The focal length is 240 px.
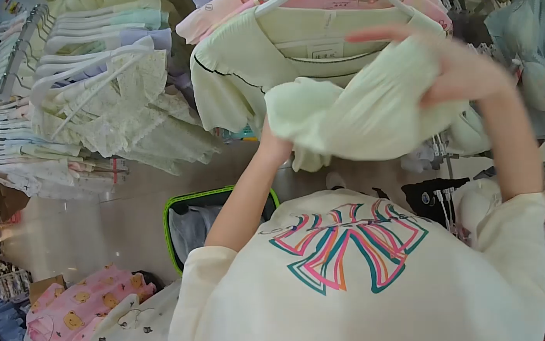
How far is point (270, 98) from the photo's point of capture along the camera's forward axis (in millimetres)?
276

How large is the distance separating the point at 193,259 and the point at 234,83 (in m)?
0.290

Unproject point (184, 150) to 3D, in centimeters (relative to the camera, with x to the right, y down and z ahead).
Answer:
(-30.1, -7.2, 76.9)

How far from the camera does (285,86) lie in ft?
0.883

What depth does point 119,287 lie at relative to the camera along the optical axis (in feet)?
2.583

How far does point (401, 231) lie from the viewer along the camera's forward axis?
21.3cm

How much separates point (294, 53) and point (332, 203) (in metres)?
0.240

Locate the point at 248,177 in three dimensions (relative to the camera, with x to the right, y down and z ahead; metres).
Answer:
(-0.034, 0.009, 0.331)

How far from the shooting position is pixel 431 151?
0.715m

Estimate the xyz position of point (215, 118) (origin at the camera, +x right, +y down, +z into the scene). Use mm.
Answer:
(-125, -113, 496)

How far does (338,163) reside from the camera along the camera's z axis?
1.319 m

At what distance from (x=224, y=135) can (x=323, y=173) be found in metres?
0.563

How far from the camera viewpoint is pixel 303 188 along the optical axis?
1.240 m

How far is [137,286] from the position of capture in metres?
0.870

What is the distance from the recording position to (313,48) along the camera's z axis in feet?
1.106
